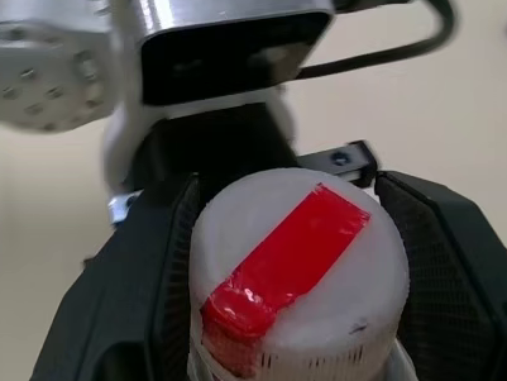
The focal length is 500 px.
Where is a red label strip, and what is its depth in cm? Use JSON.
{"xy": [305, 244], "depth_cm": 8.4}
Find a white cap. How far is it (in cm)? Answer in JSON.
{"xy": [325, 346], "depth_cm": 7.6}
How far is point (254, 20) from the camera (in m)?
0.10
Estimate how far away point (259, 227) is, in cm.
8.7
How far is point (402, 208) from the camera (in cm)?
9.1
